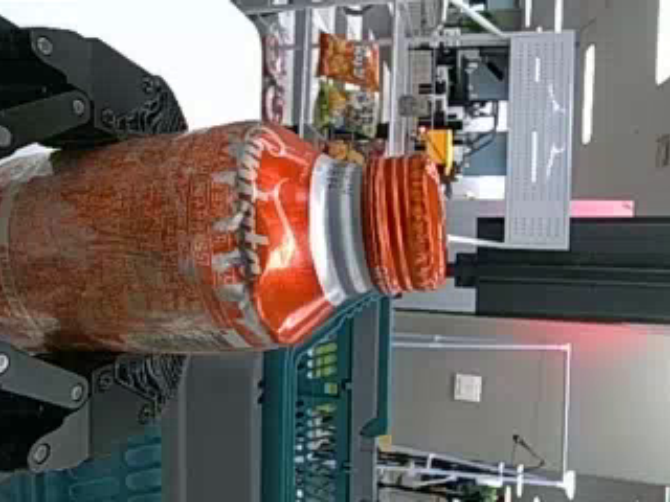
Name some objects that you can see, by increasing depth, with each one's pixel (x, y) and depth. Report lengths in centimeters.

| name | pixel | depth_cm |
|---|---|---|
| white metal rack | [543, 65] | 142.9 |
| white perforated panel | [539, 180] | 143.0 |
| orange snack bag | [342, 59] | 148.5 |

